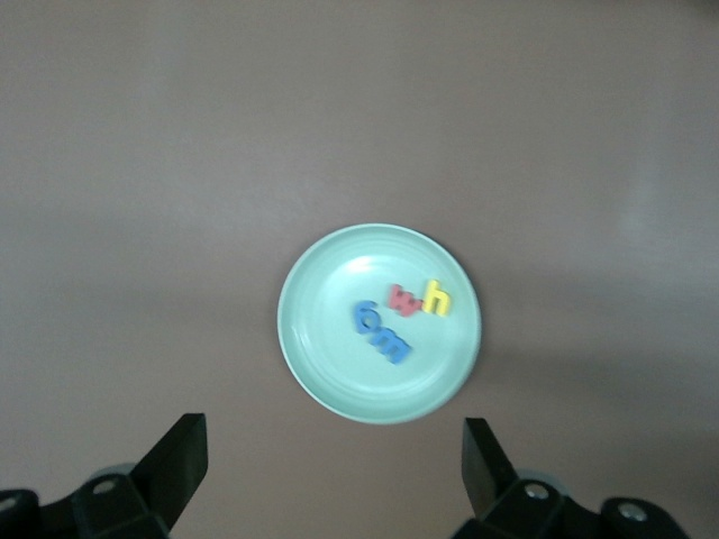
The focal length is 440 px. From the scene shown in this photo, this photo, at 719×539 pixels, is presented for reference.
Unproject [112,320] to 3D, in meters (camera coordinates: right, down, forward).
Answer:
(-0.288, 0.053, 0.498)

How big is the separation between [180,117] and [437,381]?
0.392 meters

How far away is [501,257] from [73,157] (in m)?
0.485

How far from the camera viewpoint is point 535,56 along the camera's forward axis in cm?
42.0

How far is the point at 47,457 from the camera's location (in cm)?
52.2

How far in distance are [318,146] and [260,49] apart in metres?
0.120

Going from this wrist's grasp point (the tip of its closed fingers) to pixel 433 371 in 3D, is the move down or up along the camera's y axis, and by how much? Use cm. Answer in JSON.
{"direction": "down", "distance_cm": 3.6}

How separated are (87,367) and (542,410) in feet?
1.676

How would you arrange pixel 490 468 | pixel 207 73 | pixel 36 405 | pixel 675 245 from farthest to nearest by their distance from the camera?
pixel 36 405 > pixel 207 73 > pixel 675 245 > pixel 490 468

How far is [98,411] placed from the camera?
50.9 centimetres

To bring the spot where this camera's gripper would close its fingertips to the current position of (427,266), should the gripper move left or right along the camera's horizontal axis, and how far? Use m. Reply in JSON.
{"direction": "right", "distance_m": 0.075}

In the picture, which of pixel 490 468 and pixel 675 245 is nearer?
pixel 490 468

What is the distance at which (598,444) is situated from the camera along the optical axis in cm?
43.5

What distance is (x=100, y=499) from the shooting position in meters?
0.100

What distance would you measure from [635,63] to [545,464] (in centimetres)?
40.3

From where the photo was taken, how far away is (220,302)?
1.572ft

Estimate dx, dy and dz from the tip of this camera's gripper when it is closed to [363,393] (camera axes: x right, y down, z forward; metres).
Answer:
(0.011, 0.062, 0.290)

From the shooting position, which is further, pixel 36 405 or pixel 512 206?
pixel 36 405

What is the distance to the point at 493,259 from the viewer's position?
437 millimetres

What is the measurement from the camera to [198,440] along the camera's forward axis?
0.144m

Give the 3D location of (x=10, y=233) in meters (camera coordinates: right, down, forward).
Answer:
(-0.414, -0.049, 0.507)

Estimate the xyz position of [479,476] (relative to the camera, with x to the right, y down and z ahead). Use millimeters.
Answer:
(34, 60, 127)

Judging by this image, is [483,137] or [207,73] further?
[207,73]

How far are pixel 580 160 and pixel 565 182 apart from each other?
2.5cm

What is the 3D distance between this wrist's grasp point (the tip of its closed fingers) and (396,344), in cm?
28.5

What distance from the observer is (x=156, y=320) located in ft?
1.610

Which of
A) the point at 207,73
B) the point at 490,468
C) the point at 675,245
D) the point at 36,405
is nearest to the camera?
the point at 490,468
